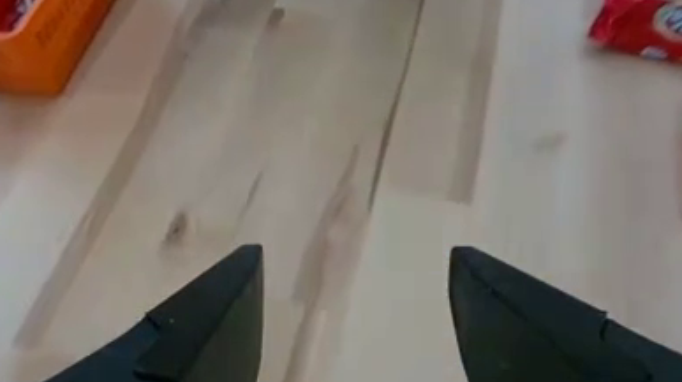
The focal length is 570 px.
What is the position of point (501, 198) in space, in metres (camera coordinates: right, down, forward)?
(0.072, 0.003, 0.265)

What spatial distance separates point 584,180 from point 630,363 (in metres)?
0.219

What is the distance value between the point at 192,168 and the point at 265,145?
3.8 cm

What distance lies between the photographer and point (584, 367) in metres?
0.066

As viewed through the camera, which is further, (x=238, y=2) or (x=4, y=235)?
(x=238, y=2)

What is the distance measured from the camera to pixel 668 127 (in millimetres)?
283

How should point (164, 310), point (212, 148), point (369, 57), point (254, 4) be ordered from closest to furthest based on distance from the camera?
point (164, 310)
point (212, 148)
point (369, 57)
point (254, 4)

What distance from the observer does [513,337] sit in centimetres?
8.2

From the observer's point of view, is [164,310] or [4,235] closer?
[164,310]

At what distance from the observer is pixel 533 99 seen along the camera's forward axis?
0.296 meters

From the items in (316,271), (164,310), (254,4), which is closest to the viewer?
(164,310)

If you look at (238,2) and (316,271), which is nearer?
(316,271)

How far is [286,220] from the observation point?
261 mm

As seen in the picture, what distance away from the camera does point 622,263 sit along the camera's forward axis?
0.809 feet

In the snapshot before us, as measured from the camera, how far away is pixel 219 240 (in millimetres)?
257

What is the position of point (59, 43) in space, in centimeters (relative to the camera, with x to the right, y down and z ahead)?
(-15.1, -7.9, 29.3)

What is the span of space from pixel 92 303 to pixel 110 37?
16.9cm

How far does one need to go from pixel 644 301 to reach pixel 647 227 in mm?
35

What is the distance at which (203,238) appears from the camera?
25.8 cm

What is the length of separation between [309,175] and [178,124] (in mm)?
77

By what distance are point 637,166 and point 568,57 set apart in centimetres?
7.3

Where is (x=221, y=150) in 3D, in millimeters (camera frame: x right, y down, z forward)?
(-61, -20, 284)

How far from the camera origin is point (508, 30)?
32.2 cm
